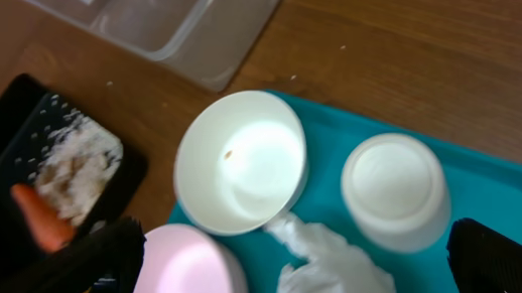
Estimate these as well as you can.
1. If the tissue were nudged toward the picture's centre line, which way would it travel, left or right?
left
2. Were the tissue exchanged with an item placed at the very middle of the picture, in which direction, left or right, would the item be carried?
right
